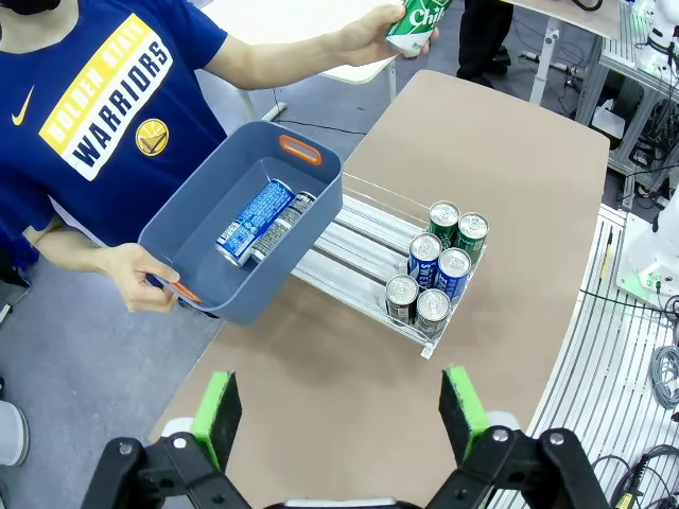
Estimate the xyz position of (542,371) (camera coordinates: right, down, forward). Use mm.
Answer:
(366, 205, 607)

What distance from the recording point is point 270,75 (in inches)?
26.73

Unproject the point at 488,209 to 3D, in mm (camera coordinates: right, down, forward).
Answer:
(316, -105, 774)

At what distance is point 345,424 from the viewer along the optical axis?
62.1 centimetres

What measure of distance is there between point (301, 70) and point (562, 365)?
0.808 meters

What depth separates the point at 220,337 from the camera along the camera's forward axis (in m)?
0.723

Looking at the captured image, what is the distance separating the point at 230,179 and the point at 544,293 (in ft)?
2.049

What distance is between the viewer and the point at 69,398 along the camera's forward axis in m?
1.600

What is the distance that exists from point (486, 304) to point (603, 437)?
0.426 meters

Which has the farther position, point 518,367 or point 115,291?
point 115,291

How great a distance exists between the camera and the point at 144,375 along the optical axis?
5.356 ft

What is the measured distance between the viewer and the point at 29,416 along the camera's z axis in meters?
1.556

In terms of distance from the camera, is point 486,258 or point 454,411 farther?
point 486,258

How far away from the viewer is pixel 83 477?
4.532 feet

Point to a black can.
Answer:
[285, 215]

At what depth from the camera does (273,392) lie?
2.170 ft

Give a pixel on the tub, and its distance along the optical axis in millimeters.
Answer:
[201,202], 603 millimeters

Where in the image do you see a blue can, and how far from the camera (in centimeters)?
[251, 220], 58.4 centimeters

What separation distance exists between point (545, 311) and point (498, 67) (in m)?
2.234

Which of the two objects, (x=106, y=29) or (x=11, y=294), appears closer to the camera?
(x=106, y=29)
